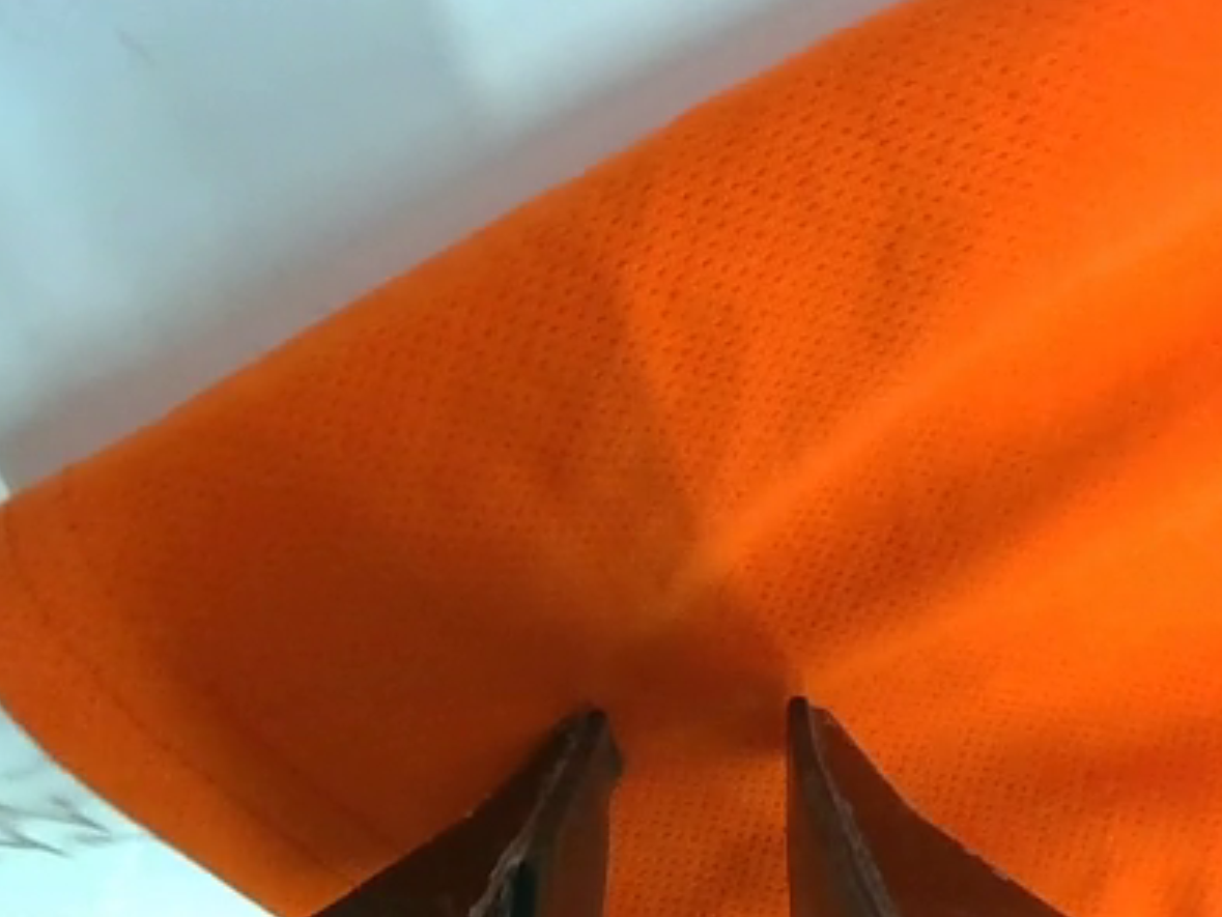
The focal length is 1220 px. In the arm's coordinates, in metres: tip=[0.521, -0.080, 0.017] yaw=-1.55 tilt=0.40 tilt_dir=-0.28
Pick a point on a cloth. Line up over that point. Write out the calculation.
Cloth: pixel (1124, 380)
Where the gripper would land: (688, 732)
Gap right in the picture ≈ 0.047 m
Gap up in the picture ≈ 0.044 m
Picture right, in the arm's axes = (cos(yaw), sin(yaw)) = (cos(-1.55), sin(-1.55)) = (0.021, -1.000)
Picture up, in the arm's axes = (-sin(yaw), cos(yaw)) = (1.000, 0.021)
Move = gap right × picture right + gap up × picture up = 0.047 × (0.021, -1.000) + 0.044 × (1.000, 0.021) = (0.045, -0.046) m
New position = tip + move = (0.521, -0.080) + (0.045, -0.046) = (0.566, -0.126) m
Distance to move = √(0.045² + (-0.046)²) = 0.064 m
Lined up to begin with (within 0.02 m)? 0.064 ≥ 0.02, so no
